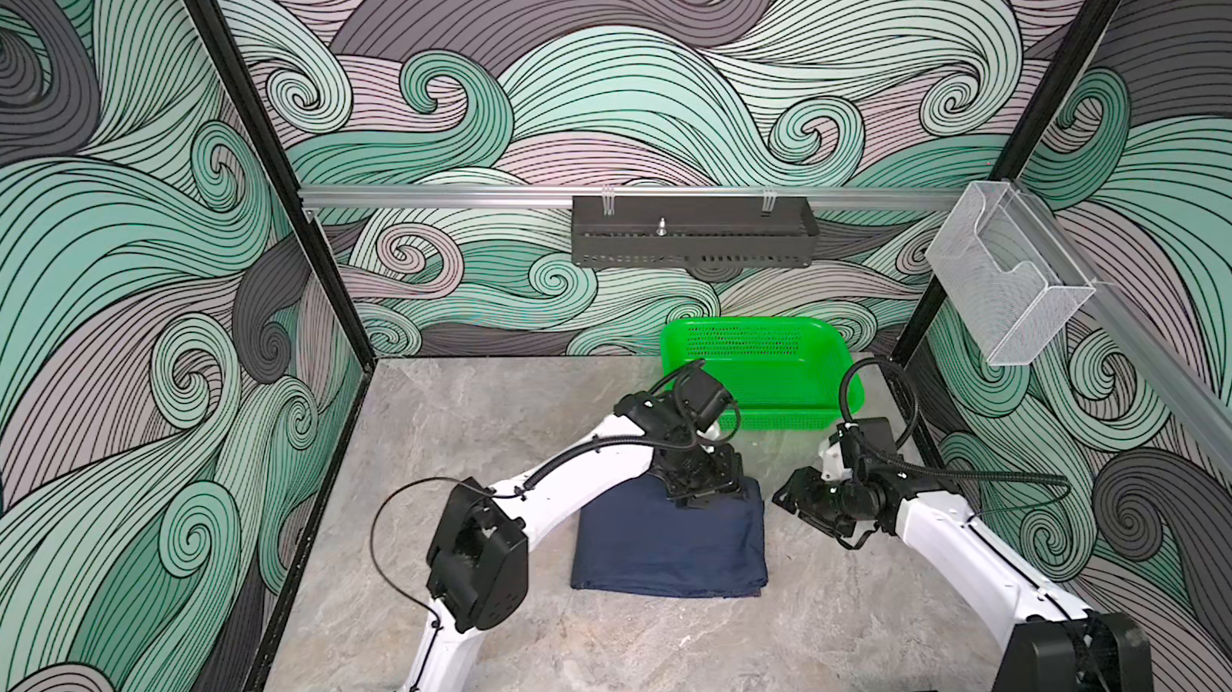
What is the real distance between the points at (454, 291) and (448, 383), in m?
0.198
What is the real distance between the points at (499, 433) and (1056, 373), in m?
0.950
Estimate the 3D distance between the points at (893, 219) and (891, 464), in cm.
61.2
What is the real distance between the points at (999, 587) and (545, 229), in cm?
87.8
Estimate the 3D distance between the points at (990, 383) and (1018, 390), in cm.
6.9
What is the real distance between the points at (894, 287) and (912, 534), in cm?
74.1
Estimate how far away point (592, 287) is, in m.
1.164
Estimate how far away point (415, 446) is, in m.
1.093
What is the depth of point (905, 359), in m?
1.271
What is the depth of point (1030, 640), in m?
0.419
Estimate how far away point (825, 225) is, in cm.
105.4
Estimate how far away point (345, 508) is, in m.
0.999
